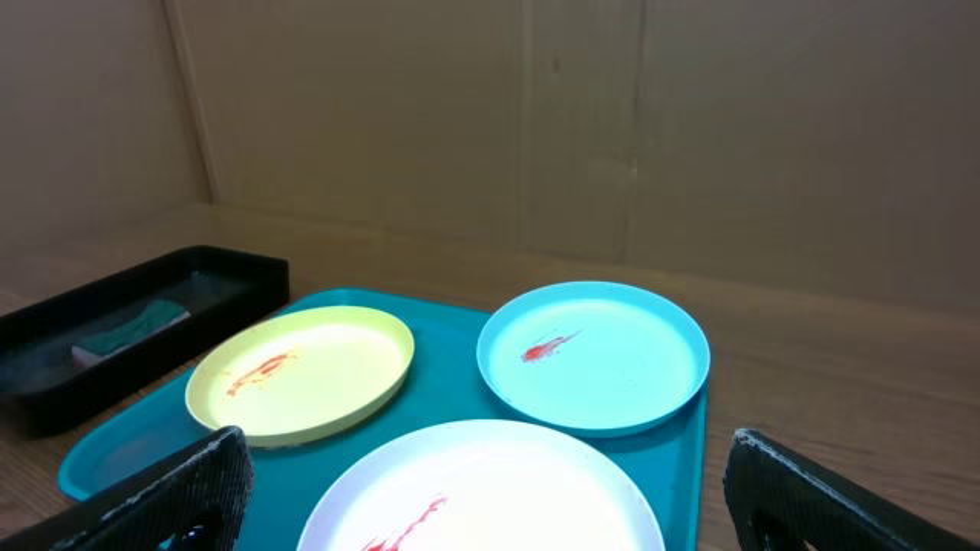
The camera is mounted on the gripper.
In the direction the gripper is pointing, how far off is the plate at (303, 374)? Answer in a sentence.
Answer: I'd say 29.0 centimeters.
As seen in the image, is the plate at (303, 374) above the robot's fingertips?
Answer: Yes.
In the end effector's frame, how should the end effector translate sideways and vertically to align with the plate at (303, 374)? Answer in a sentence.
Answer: Go 16.3 centimeters to the left and 19.3 centimeters down.
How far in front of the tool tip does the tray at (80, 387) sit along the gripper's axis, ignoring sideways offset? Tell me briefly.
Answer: Estimated 24.5 centimeters.
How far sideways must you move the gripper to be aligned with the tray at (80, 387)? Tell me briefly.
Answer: Around 32.5 centimeters to the left.
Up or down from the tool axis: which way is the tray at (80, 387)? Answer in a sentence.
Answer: In the end effector's frame, pointing straight at the tray at (80, 387) requires the gripper to move down.
